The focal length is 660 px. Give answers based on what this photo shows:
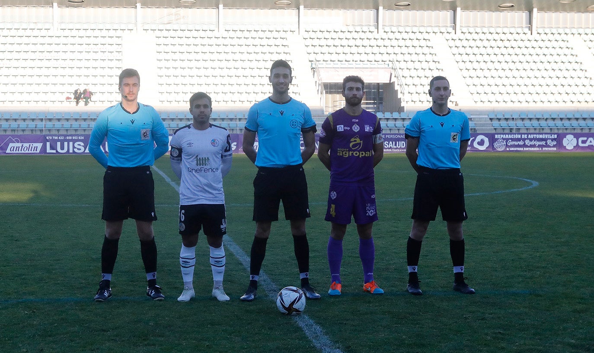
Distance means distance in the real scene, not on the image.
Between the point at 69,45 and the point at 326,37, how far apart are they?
49.9 feet

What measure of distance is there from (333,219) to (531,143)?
28.9 m

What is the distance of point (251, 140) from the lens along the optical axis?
5793 millimetres

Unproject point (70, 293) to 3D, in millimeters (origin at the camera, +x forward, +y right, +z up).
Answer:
(5723, -1959, -1010)

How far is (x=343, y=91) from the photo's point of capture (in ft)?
19.0

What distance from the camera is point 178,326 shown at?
475cm

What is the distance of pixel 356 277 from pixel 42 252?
3709 mm

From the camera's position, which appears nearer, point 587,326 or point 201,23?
point 587,326

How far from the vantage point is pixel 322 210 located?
11.7 metres

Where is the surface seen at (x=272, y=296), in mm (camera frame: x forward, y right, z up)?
(5664, -213, -1026)

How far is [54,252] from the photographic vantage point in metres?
7.66

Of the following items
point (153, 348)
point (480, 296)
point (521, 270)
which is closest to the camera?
point (153, 348)

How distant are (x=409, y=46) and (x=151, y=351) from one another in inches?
1533

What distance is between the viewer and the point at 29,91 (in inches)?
1414

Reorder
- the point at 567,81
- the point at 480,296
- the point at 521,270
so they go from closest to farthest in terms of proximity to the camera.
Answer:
the point at 480,296
the point at 521,270
the point at 567,81

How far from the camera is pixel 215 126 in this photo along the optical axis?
5684mm

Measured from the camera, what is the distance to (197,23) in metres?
41.1

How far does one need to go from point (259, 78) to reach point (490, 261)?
103 feet

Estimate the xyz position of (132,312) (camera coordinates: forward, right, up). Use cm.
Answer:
(512, -127, -106)

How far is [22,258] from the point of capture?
285 inches

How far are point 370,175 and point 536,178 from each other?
13016 millimetres

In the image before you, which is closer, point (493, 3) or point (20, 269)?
point (20, 269)

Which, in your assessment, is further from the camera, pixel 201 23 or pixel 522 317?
pixel 201 23
